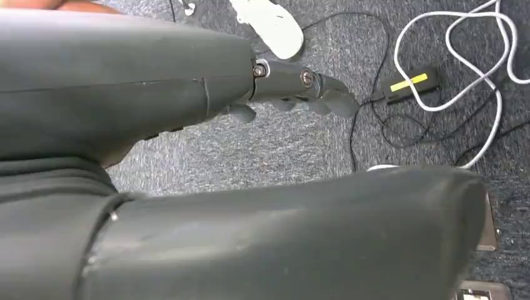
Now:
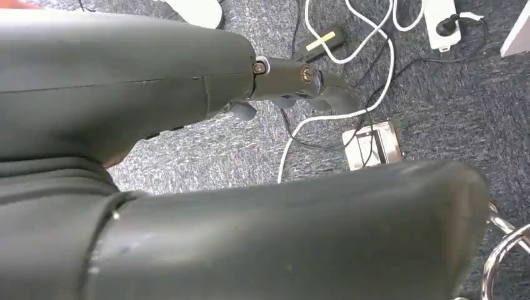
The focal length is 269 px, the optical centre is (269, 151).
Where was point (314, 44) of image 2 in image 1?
[401, 84]
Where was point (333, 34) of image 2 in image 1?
[425, 76]
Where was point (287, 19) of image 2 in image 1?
[373, 54]
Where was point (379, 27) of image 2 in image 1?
[486, 75]
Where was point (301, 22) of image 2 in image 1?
[388, 59]
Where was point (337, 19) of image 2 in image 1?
[432, 60]
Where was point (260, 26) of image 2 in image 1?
[342, 58]
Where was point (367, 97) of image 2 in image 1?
[457, 154]
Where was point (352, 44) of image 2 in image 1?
[447, 90]
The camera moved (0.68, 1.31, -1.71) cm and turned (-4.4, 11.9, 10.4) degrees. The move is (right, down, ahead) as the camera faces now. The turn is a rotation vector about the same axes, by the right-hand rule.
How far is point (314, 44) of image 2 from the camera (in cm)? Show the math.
In image 1: (401, 84)
Lens distortion: small
Without the rotation = (401, 84) rotated by (4.4, -11.9, -10.4) degrees = (325, 50)
Disparity in x = 325 − 314 = 11 px
Pixels from centre = 325 − 269 = 56 px
Depth = (focal length × move right − pixels from centre × move ahead) ÷ disparity = (269 × 0.68 − 56 × (-1.71)) ÷ 11 = (182.92 − (-95.76)) ÷ 11 = 278.68 ÷ 11 = 25.3 cm
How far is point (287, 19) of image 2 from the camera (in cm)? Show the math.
In image 1: (373, 54)
Lens distortion: small
Without the rotation = (373, 54) rotated by (4.4, -11.9, -10.4) degrees = (295, 23)
Disparity in x = 295 − 287 = 8 px, too small to triangulate
Estimated depth ≈ 26.4 cm
